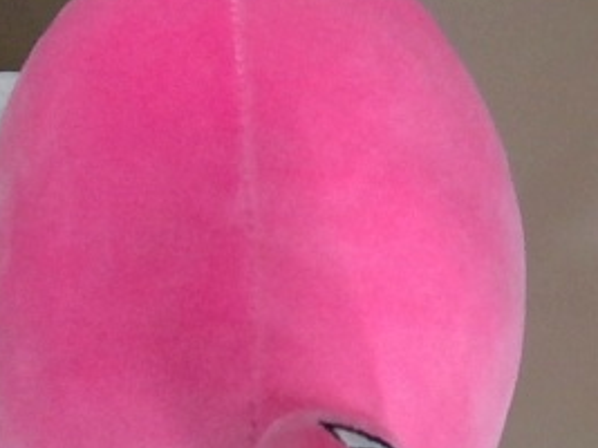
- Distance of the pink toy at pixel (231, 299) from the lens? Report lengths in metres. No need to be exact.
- Depth: 0.16 metres.
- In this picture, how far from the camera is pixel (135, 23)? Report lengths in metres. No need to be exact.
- Approximately 0.19 metres.
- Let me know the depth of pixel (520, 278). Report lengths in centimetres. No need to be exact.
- Looks like 19 centimetres.
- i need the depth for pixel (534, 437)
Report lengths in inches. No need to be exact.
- It's 28 inches away.
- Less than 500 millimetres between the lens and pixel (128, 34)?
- yes
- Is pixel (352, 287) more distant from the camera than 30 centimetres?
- no
